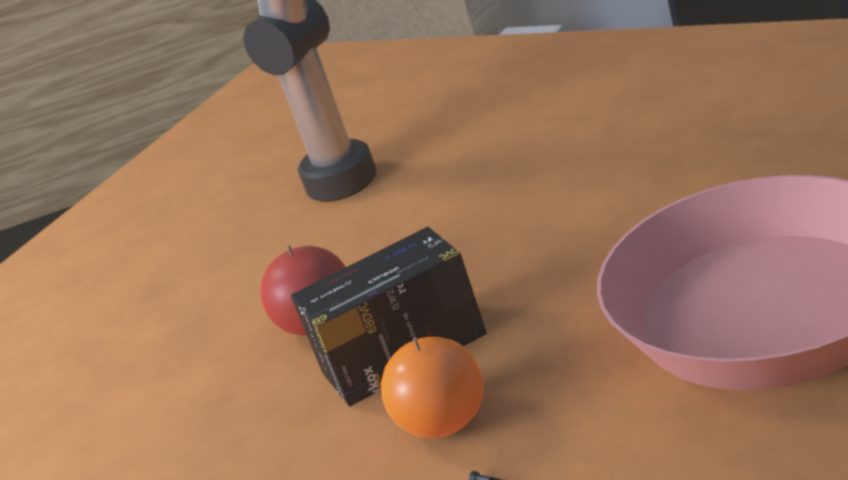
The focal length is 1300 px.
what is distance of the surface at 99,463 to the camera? The camera is 1.068m from the surface at 99,463.
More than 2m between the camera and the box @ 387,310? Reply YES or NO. NO
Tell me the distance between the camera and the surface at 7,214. Its depth is about 3.541m.
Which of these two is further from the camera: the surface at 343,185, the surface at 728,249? The surface at 343,185 is deeper.
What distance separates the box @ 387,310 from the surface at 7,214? Approximately 2.759m.
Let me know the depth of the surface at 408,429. 0.948m.
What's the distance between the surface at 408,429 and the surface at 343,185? My estimate is 0.442m.
